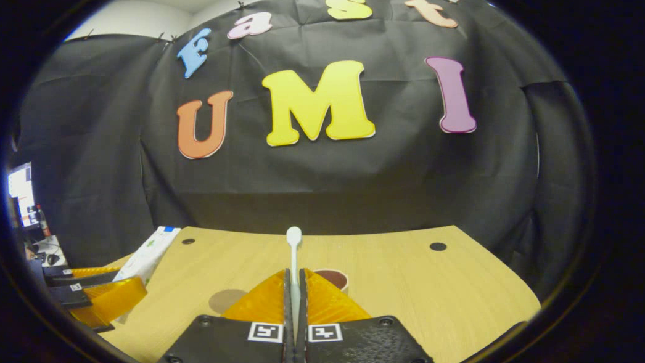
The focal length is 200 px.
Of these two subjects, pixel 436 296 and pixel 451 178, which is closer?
pixel 436 296

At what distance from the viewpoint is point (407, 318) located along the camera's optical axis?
0.799ft

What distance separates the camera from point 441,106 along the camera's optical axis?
0.494 meters

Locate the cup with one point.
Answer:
(333, 278)

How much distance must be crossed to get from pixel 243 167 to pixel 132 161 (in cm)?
58.5

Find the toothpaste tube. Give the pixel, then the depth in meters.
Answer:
[149, 256], 0.396 meters

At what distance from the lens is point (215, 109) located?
636mm

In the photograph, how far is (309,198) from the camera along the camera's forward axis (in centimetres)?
62.9

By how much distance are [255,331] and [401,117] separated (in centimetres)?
62.5

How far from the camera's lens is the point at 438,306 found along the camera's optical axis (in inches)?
9.93

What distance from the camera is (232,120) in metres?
0.632

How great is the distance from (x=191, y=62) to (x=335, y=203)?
991 mm

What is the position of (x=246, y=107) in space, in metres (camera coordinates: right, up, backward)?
(-0.261, 0.302, -0.622)

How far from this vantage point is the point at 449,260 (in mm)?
400

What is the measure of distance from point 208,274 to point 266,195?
34.6cm

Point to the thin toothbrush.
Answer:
[293, 253]

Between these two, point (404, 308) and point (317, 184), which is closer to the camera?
point (404, 308)

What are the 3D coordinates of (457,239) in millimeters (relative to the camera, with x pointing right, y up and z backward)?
(437, -202, -494)

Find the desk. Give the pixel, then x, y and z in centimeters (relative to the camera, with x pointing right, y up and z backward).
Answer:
(427, 290), at (23.0, -25.4, -31.0)

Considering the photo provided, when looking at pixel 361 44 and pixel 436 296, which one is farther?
pixel 361 44

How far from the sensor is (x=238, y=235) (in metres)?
0.660
